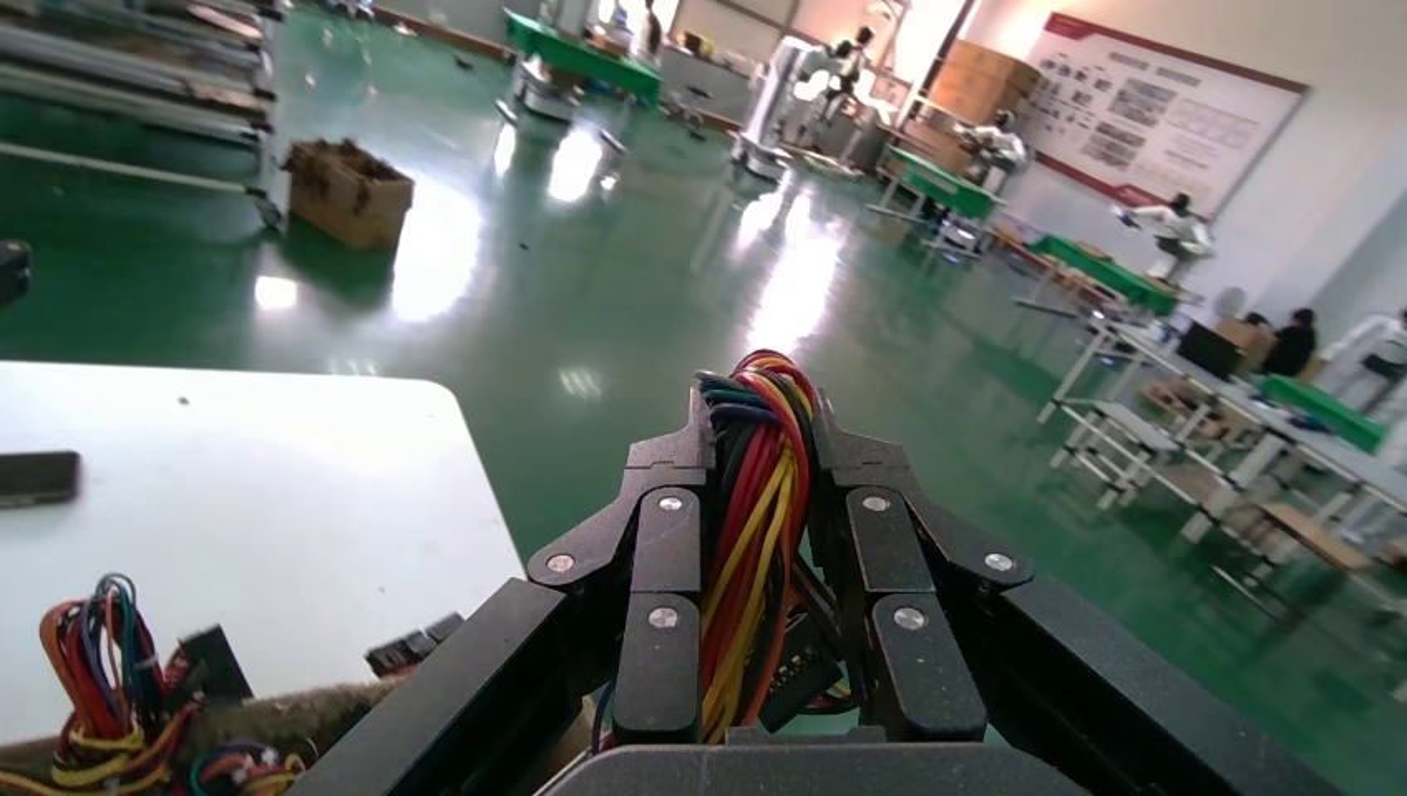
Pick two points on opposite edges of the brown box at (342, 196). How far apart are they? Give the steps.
True size ≈ 36.0 cm
Edge pixels: (324, 230), (368, 153)
Size in the image = √((368 − 324)² + (230 − 153)²) = 89 px
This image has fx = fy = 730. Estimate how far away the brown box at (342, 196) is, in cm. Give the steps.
Distance = focal length × true size ÷ size in the image = 730 × 36.0 ÷ 89 = 295.3 cm
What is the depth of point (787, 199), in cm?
679.4
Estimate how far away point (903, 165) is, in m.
8.002
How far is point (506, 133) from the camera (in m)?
5.086
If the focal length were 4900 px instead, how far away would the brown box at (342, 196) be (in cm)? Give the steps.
Distance = focal length × true size ÷ size in the image = 4900 × 36.0 ÷ 89 = 1982.0 cm
